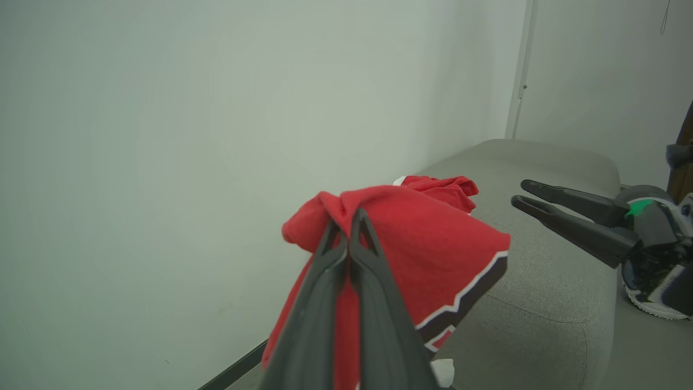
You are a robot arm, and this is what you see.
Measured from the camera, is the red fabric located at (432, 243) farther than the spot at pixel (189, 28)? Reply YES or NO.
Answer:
NO
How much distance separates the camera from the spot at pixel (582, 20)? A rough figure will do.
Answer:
96 centimeters
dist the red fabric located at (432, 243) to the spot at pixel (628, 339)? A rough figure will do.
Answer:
98 centimeters
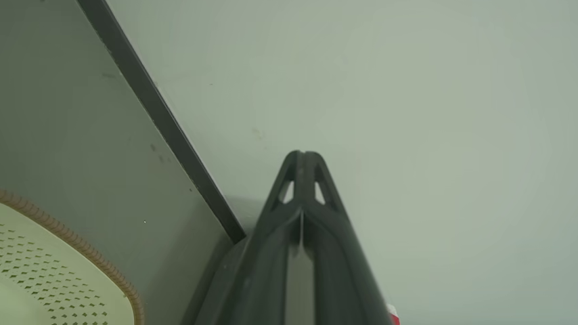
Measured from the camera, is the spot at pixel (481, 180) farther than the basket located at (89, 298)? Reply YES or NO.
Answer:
YES
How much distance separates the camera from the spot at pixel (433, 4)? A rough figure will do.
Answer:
47 centimeters
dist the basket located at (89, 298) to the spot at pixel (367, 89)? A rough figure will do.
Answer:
52 centimeters
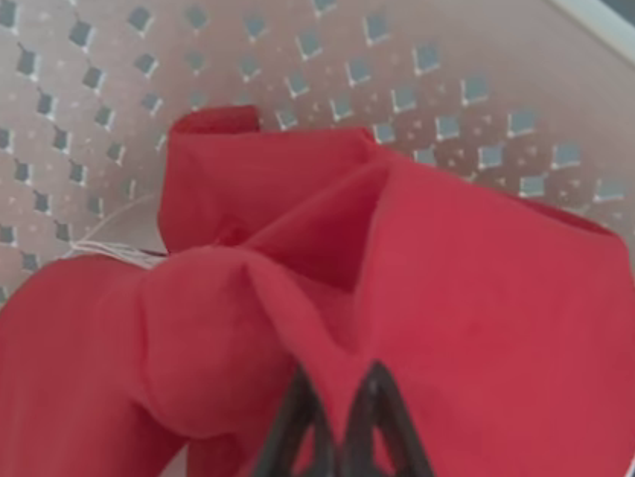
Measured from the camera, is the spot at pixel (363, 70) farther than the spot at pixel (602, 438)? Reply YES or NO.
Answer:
YES
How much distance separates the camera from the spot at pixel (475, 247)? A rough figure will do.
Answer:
12 centimeters
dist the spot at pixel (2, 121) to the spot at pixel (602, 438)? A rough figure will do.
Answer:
14 centimeters
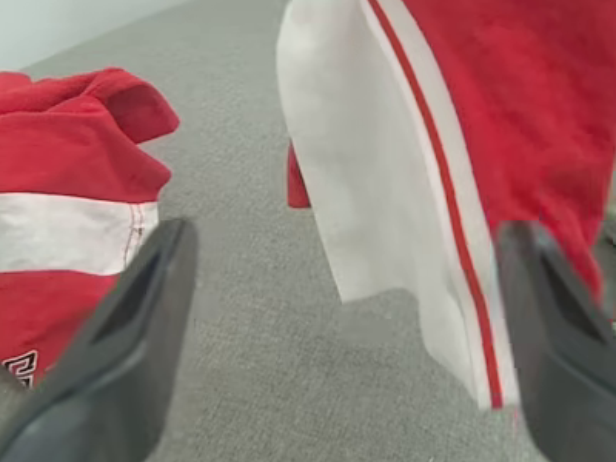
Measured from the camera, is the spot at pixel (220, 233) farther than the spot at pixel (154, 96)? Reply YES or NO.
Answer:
YES
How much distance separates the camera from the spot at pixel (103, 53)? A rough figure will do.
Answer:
80 centimeters
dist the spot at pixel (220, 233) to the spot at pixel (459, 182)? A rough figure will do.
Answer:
27 centimeters
